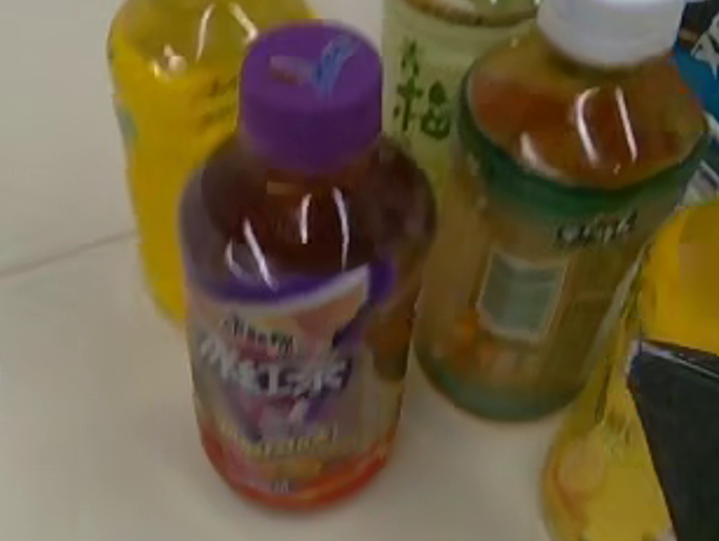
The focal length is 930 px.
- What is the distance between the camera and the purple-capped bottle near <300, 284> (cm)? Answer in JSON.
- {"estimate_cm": 20}
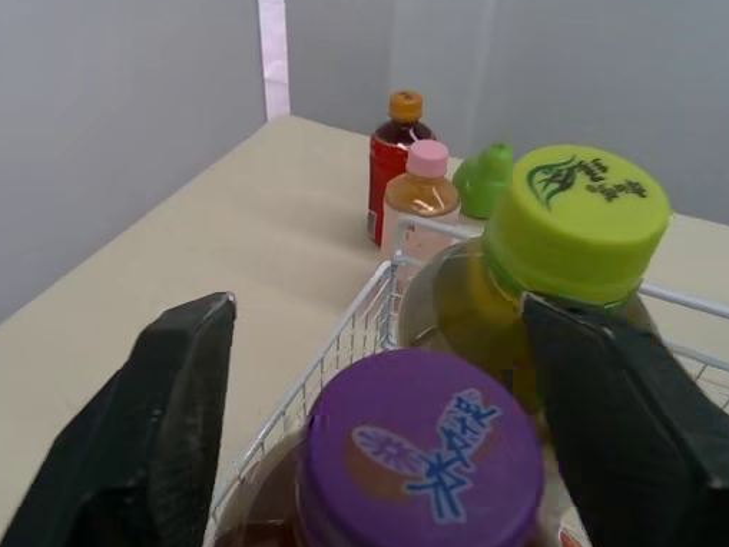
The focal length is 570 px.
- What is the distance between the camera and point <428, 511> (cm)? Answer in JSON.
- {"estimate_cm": 6}
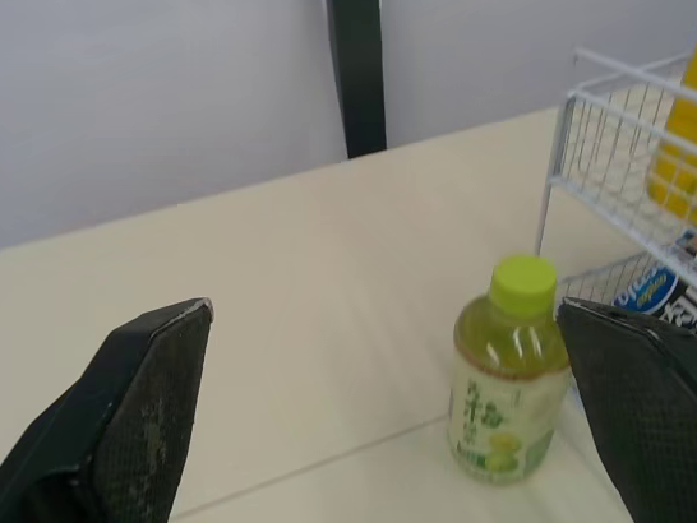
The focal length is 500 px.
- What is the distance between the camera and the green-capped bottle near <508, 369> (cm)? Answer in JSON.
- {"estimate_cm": 24}
